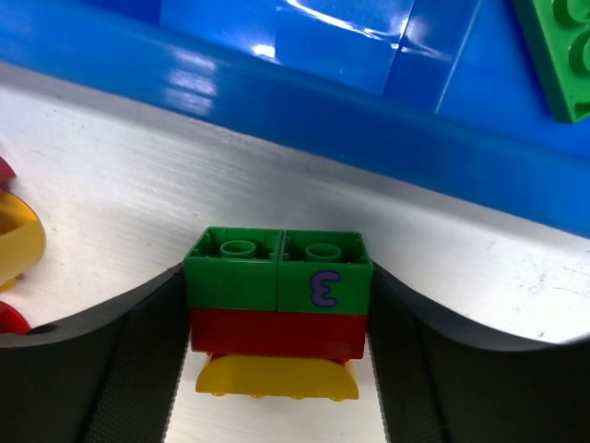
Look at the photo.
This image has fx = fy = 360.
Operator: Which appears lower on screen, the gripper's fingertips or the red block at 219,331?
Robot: the red block at 219,331
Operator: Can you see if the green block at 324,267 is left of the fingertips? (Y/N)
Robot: N
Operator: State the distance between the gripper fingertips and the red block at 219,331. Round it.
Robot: 4 cm
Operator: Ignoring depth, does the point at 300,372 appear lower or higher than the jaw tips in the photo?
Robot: lower
